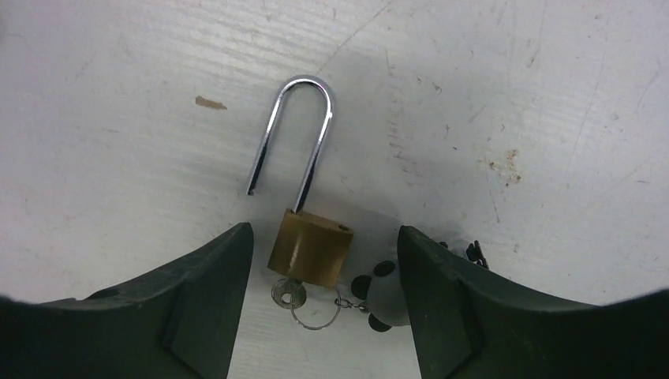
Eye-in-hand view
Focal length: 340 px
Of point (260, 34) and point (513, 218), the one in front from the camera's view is point (260, 34).
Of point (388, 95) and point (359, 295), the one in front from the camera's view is point (388, 95).
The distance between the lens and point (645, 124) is 5.5 inches.
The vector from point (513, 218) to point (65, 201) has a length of 7.7 inches.
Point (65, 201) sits 5.8 inches from the camera.
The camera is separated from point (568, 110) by 5.5 inches.
